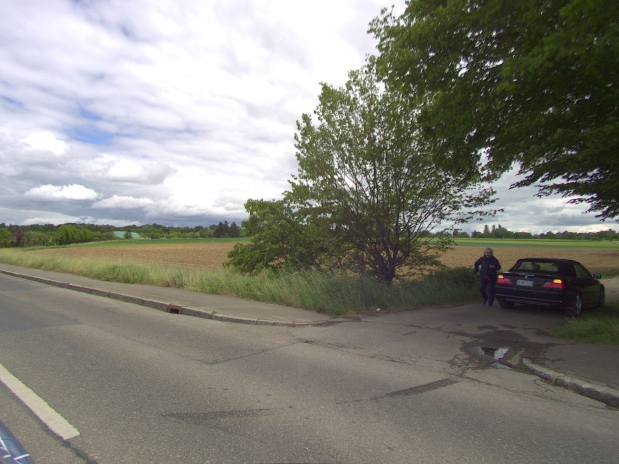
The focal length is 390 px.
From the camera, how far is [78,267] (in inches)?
676

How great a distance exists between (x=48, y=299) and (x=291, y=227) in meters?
8.34

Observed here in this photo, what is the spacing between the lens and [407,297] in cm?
1063

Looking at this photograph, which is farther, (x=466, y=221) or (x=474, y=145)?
(x=466, y=221)

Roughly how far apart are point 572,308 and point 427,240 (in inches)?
324

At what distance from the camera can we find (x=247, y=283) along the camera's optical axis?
10327mm

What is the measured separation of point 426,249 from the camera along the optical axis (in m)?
14.5

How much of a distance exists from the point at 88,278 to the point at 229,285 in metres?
8.51

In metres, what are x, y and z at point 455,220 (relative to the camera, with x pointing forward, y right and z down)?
(14.90, 5.57, -0.43)

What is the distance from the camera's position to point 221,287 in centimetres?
1086

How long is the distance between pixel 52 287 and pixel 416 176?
1327 centimetres

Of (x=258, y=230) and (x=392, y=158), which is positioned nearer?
(x=392, y=158)

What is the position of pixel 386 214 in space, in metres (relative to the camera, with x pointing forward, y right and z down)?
(14.20, 2.82, -0.62)

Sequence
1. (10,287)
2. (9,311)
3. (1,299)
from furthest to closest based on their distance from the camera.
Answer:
(10,287) → (1,299) → (9,311)

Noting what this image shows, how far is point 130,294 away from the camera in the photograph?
10543mm

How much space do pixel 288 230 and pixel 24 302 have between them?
8671 millimetres

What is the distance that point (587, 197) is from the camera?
9.89m

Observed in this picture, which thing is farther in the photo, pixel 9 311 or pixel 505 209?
pixel 505 209

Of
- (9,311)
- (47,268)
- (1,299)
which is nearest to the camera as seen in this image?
(9,311)

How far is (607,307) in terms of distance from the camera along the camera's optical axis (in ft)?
36.4

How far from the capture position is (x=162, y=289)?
38.2 feet

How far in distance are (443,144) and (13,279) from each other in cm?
1782

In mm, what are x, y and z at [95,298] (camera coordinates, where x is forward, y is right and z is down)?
(10820, -6115, 1842)
